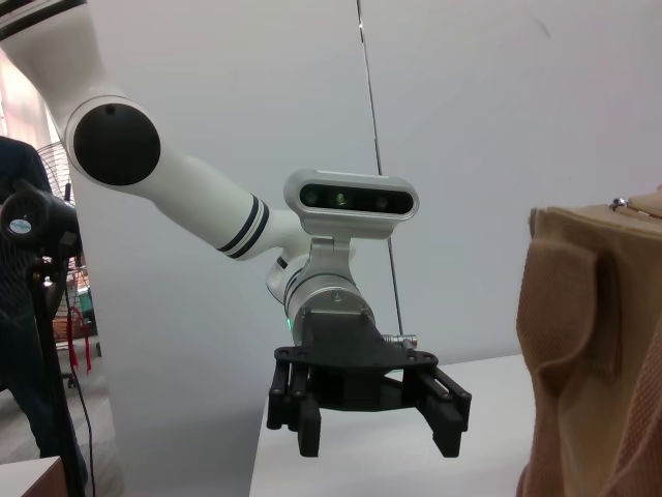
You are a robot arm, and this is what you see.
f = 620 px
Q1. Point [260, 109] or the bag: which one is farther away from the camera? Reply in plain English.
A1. My answer is point [260, 109].

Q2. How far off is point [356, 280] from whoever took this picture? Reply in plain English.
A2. I'd say 0.841 m.

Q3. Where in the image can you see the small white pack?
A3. I can't see the small white pack here.

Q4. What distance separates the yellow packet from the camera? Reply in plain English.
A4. There isn't a yellow packet in this view.

